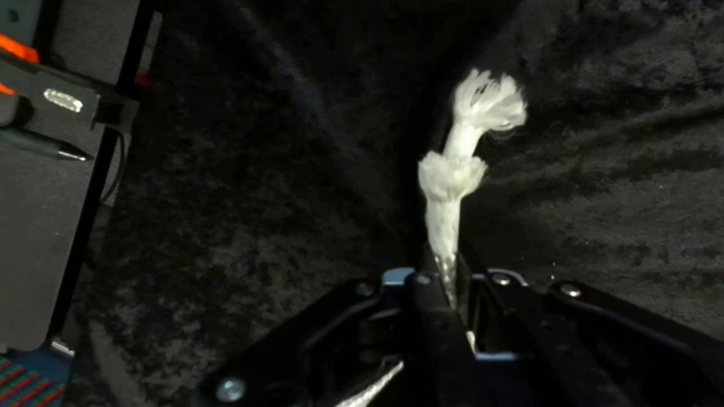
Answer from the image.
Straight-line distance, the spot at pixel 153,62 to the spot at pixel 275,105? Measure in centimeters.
5.9 cm
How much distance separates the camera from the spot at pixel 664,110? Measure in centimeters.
17.0 cm
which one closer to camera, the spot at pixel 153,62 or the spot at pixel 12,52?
the spot at pixel 153,62
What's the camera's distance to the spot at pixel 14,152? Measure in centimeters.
25.5 cm
